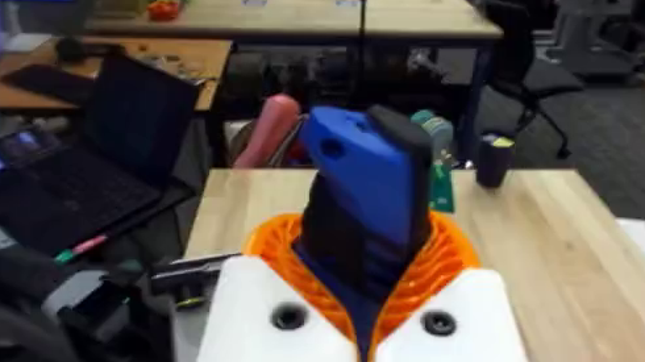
**Question:** what is distance of the surface at 323,90 to the camera
**Answer:** 264 cm

**Question:** Check which of the surface at 25,275 and the surface at 539,117 is farther from the camera.
**Answer:** The surface at 539,117

**Question:** When you look at this picture and think about how far things are from the camera, which would you say is nearer, the surface at 157,162 or the surface at 565,121?
**Answer:** The surface at 157,162

